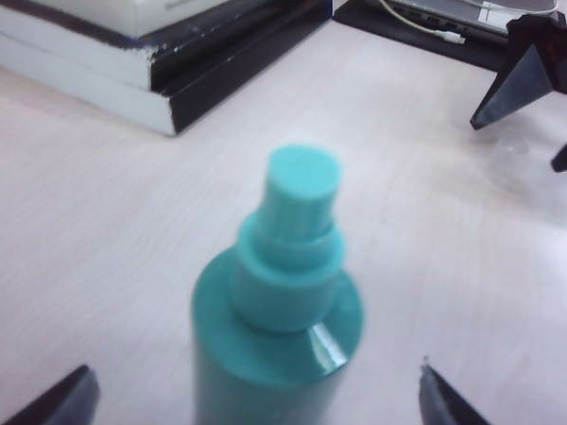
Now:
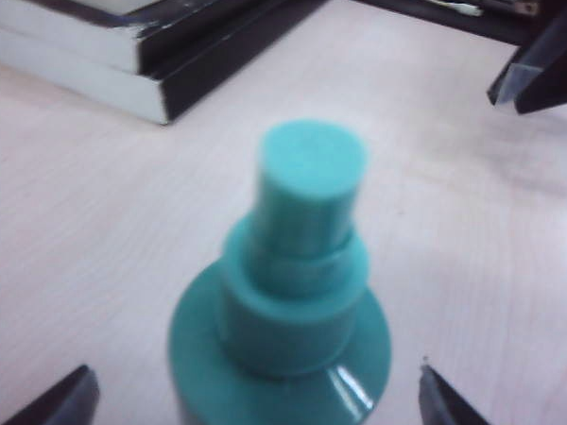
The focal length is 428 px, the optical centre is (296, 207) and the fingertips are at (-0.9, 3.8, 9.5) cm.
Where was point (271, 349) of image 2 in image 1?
[272, 309]
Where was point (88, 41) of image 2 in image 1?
[105, 60]
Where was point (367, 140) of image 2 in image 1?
[354, 156]
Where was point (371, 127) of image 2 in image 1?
[359, 144]
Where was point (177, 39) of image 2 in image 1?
[184, 60]
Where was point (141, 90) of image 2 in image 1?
[153, 105]
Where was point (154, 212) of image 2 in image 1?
[163, 213]
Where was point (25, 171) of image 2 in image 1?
[43, 175]
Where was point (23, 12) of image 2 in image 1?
[45, 32]
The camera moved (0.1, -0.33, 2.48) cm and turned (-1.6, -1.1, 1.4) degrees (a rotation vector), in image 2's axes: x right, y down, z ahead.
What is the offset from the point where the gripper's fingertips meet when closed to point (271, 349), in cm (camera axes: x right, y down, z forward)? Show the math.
Match in image 1: (272, 309)
Lens distortion: small
Corrected for the turn = (272, 309) rotated by (1.6, 1.1, -1.4) degrees = (283, 297)
Shift in y = 297 - 349 = -52 px
Pixels from centre = 297 - 207 = 90 px
Depth = (focal length × move down - pixels from centre × move ahead) / shift = (428 × (-0.33) - 90 × 2.48) / (-52) = (-141.24 - 223.2) / (-52) = -364.44 / (-52) = 7.0 cm
Right of the camera = (x - centre x) × depth / focal length = (271 - 296) × 7.0 / 428 = -0.4 cm
Down from the camera = (y - centre y) × depth / focal length = (349 - 207) × 7.0 / 428 = 2.3 cm
Offset = (right, down, depth) - fingertips = (-0.4, 2.3, 7.0) - (-0.9, 3.8, 9.5) = (0.5, -1.5, -2.5) cm
Between the fingers? no
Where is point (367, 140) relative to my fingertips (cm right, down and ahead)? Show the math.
Match in image 1: (354, 156)
Lens distortion: small
Corrected for the turn = (354, 156) rotated by (1.6, 1.1, -1.4) degrees = (361, 142)
Shift in x = 361 - 367 = -6 px, too small to triangulate
Estimated depth ≈ 26.2 cm
Right of the camera = (x - centre x) × depth / focal length = (367 - 296) × 26.2 / 428 = 4.3 cm
Down from the camera = (y - centre y) × depth / focal length = (140 - 207) × 26.2 / 428 = -4.1 cm
Offset = (right, down, depth) - fingertips = (4.3, -4.1, 26.2) - (-0.9, 3.8, 9.5) = (5.2, -7.9, 16.7) cm
Between the fingers? no
